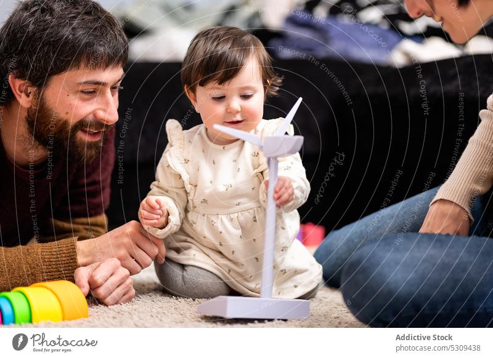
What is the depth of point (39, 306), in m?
1.885
